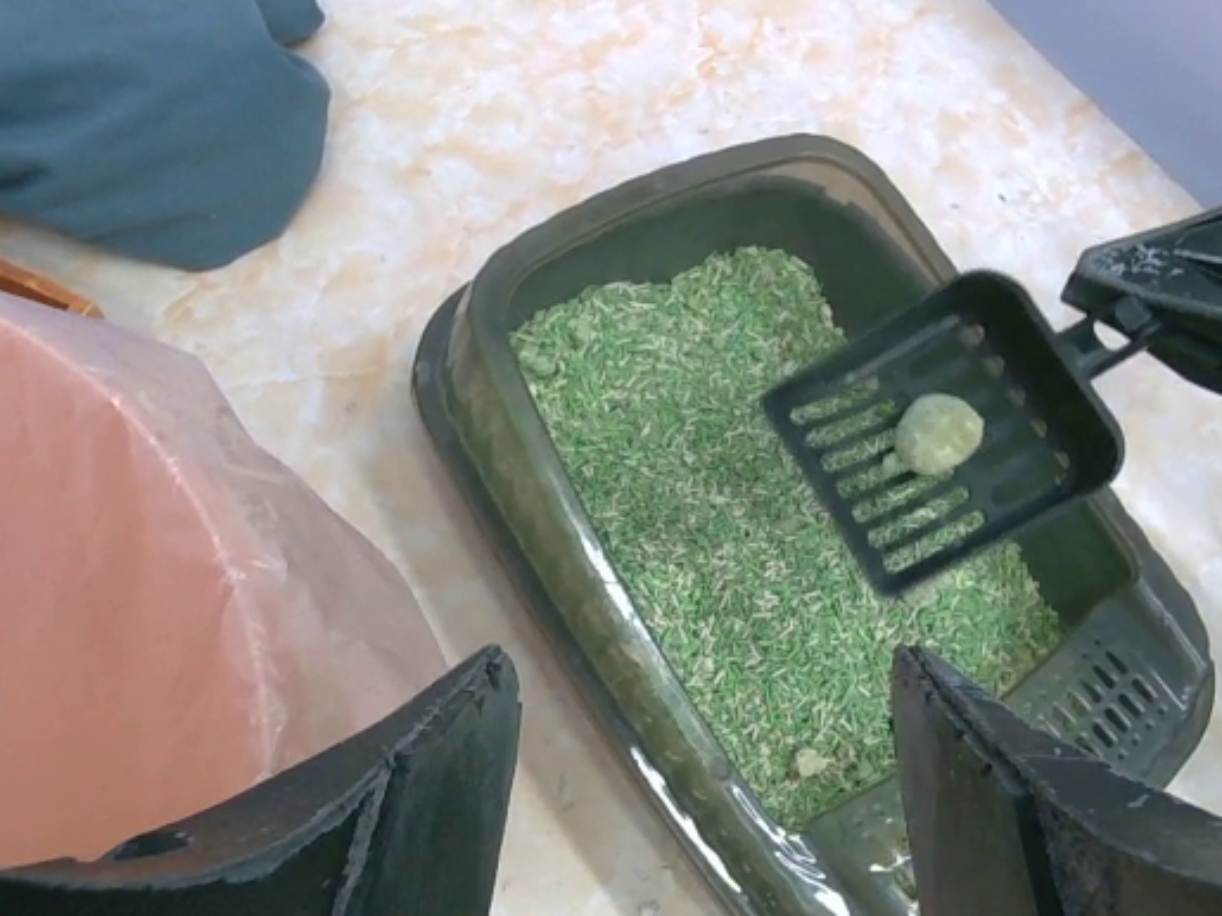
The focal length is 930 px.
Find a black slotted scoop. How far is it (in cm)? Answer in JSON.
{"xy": [976, 342], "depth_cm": 36.8}
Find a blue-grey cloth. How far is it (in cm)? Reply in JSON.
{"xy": [143, 117], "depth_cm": 40.8}
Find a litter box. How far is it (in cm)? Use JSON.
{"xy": [817, 895], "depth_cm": 33.1}
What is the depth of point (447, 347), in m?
0.395
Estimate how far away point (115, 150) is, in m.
0.408
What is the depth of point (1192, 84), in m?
0.640
